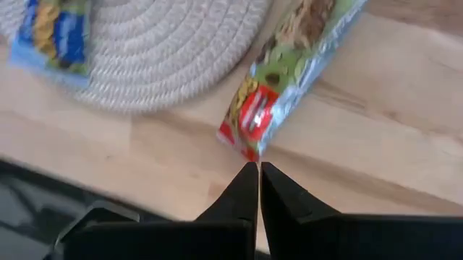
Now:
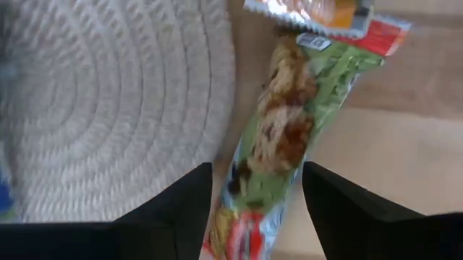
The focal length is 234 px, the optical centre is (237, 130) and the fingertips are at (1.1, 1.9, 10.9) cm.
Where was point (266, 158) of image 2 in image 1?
[290, 31]
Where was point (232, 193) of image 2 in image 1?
[257, 62]
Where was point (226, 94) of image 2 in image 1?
out of view
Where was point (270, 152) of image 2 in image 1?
[294, 25]
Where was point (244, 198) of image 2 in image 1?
[265, 66]
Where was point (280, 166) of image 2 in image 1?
[299, 40]
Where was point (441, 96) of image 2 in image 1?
out of view
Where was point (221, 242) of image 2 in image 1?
[237, 106]
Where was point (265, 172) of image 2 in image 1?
[286, 44]
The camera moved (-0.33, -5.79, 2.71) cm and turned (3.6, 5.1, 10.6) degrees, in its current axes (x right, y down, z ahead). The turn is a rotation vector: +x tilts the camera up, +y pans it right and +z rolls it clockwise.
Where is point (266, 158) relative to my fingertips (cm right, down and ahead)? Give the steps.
Same point in image 1: (290, 31)
Lens distortion: small
Without the rotation = (290, 31) rotated by (-3.6, -5.1, -10.6) degrees = (251, 43)
Parallax in y = 43 − 158 = -115 px
Pixels from centre = 43 − 130 = -87 px
Depth = (focal length × move down − pixels from centre × move ahead) ÷ parallax = (234 × (-5.79) − (-87) × 2.71) ÷ (-115) = (-1354.86 − (-235.77)) ÷ (-115) = -1119.09 ÷ (-115) = 9.7 cm
Right of the camera = (x − centre x) × depth ÷ focal length = (266 − 237) × 9.7 ÷ 234 = 1.2 cm
Down from the camera = (y − centre y) × depth ÷ focal length = (158 − 130) × 9.7 ÷ 234 = 1.2 cm
From the fingertips = (right, down, depth) − fingertips = (1.2, 1.2, 9.7) − (1.1, 1.9, 10.9) = (0.1, -0.7, -1.2) cm
Between the fingers? maybe
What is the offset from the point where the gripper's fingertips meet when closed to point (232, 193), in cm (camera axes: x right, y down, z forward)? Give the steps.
Same point in image 1: (257, 62)
Lens distortion: small
Without the rotation = (257, 62) rotated by (-3.6, -5.1, -10.6) degrees = (225, 77)
Parallax in y = 77 − 193 = -116 px
Pixels from centre = 77 − 130 = -53 px
Depth = (focal length × move down − pixels from centre × move ahead) ÷ parallax = (234 × (-5.79) − (-53) × 2.71) ÷ (-116) = (-1354.86 − (-143.63)) ÷ (-116) = -1211.23 ÷ (-116) = 10.4 cm
Right of the camera = (x − centre x) × depth ÷ focal length = (232 − 237) × 10.4 ÷ 234 = -0.2 cm
Down from the camera = (y − centre y) × depth ÷ focal length = (193 − 130) × 10.4 ÷ 234 = 2.8 cm
From the fingertips = (right, down, depth) − fingertips = (-0.2, 2.8, 10.4) − (1.1, 1.9, 10.9) = (-1.3, 0.9, -0.5) cm
Between the fingers? yes
